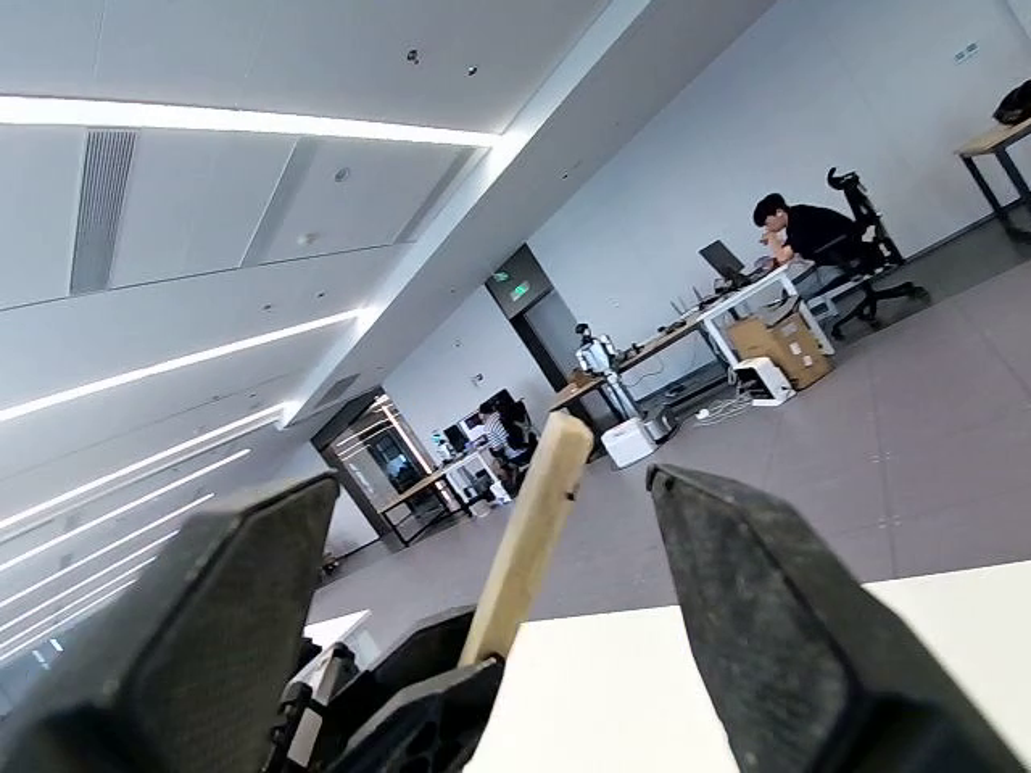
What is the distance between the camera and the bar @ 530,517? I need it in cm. 17.7
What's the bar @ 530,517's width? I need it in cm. 1.9
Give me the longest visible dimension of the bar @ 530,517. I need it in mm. 99
